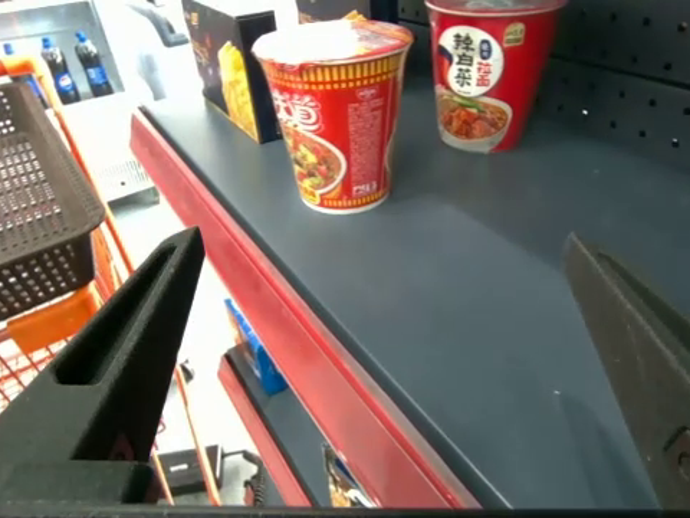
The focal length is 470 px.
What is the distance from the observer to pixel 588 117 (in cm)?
37.8

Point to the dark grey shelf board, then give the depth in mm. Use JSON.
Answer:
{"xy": [472, 331], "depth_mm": 223}

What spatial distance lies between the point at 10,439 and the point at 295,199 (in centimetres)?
26.7

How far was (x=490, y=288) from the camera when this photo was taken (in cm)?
24.5

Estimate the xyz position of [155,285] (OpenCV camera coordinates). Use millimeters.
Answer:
(-39, 6, 99)

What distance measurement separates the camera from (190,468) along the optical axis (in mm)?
985

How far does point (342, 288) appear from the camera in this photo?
0.26m

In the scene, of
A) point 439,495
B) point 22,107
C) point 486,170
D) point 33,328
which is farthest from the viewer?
point 22,107

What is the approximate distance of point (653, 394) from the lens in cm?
8.5

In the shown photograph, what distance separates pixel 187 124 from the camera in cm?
42.5

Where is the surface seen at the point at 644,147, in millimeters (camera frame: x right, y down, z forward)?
(227, -84, 350)

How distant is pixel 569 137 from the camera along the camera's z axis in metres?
0.37

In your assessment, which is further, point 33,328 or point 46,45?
point 46,45

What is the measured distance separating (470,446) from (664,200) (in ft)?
0.72

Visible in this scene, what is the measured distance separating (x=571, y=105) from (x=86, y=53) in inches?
63.29

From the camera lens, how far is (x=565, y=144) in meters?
0.36

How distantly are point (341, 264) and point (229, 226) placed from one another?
3.04 inches

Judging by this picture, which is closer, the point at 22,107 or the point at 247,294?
the point at 247,294
